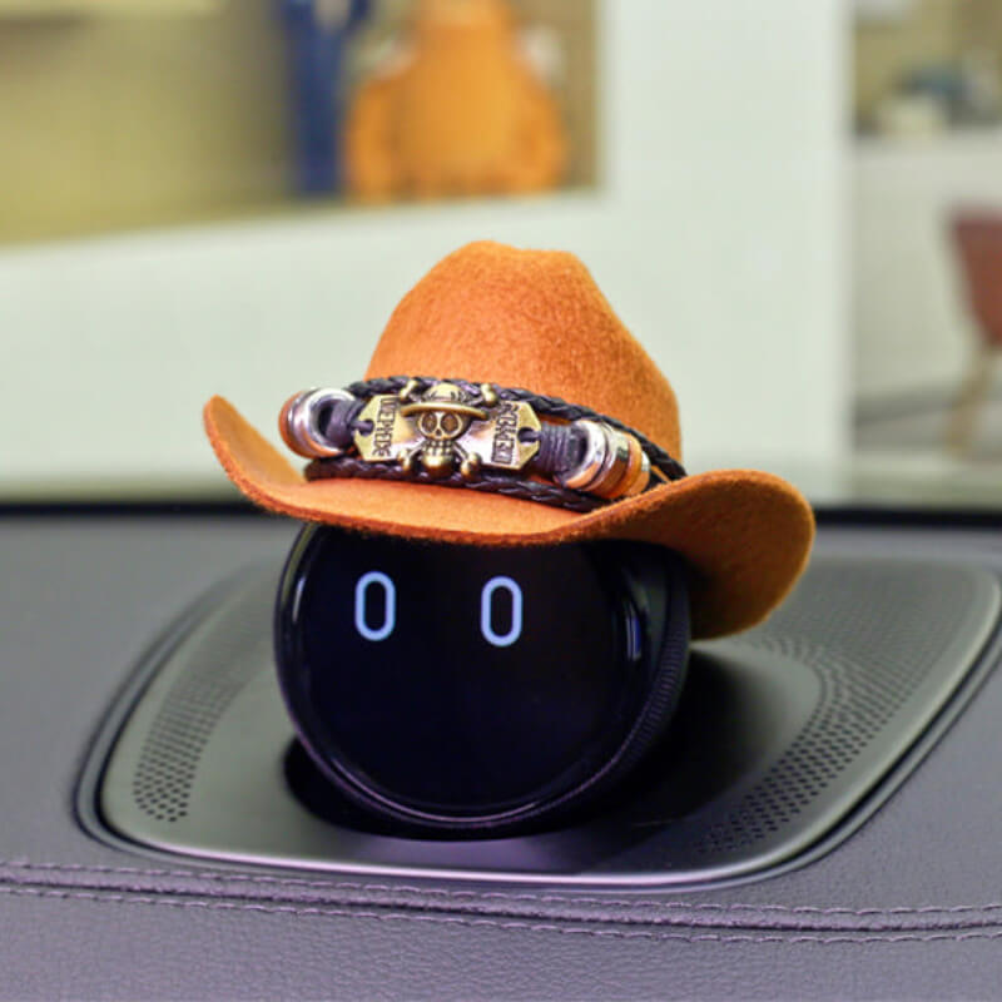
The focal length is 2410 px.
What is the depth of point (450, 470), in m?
0.452
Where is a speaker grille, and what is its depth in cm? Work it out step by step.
Pixel: (689, 799)
Edges: (94, 793), (983, 674)
Size in the image = sqrt((983 - 94)^2 + (793 - 674)^2) = 897 px
True size: about 19.4 cm
Distance = focal length * true size / size in the image = 2410 * 19.4 / 897 = 52.1 cm
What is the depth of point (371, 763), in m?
0.480
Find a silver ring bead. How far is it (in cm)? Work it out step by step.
Pixel: (588, 457)
Edges: (575, 490), (600, 425)
Size in the image = sqrt((600 - 575)^2 + (490 - 425)^2) = 70 px
True size: about 1.3 cm
Distance = focal length * true size / size in the image = 2410 * 1.3 / 70 = 44.8 cm
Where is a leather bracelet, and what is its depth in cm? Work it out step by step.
Pixel: (474, 440)
Edges: (282, 417), (684, 470)
Size in the image = sqrt((684 - 282)^2 + (470 - 417)^2) = 405 px
True size: about 7.7 cm
Distance = focal length * true size / size in the image = 2410 * 7.7 / 405 = 45.8 cm
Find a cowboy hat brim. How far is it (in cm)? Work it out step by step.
Pixel: (680, 517)
Edges: (224, 467), (805, 557)
Size in the image = sqrt((805 - 224)^2 + (557 - 467)^2) = 588 px
True size: about 11.3 cm
Distance = focal length * true size / size in the image = 2410 * 11.3 / 588 = 46.3 cm
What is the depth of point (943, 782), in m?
0.497
